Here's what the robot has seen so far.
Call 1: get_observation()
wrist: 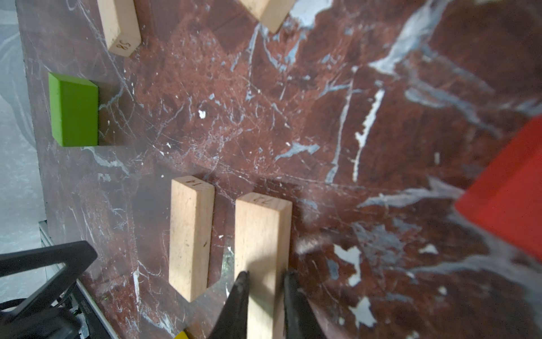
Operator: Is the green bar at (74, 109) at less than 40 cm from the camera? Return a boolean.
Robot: true
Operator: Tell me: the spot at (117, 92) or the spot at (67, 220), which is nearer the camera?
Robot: the spot at (117, 92)
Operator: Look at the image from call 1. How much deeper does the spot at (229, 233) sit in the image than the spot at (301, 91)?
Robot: 3.4 cm
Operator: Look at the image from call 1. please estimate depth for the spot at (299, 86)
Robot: 8.5 cm
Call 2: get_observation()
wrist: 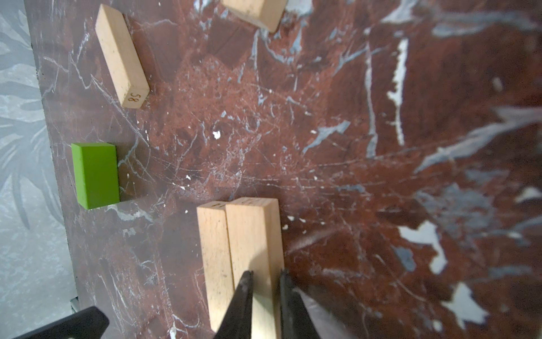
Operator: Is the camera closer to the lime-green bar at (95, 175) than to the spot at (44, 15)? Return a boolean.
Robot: true
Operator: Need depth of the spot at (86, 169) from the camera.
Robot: 18.7 cm
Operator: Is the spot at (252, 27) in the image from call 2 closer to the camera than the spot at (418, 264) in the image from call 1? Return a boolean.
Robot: false
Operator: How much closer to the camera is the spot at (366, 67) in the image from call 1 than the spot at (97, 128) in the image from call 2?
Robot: 16.0 cm
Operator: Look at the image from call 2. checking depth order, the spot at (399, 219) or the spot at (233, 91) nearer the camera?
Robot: the spot at (399, 219)
